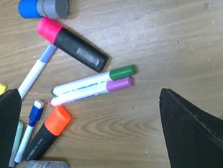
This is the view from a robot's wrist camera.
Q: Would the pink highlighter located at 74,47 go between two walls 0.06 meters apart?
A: yes
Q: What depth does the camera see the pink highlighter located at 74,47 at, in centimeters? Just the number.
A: 36.1
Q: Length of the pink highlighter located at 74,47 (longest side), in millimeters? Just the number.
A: 107
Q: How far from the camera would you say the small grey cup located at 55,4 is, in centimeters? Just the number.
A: 35.0
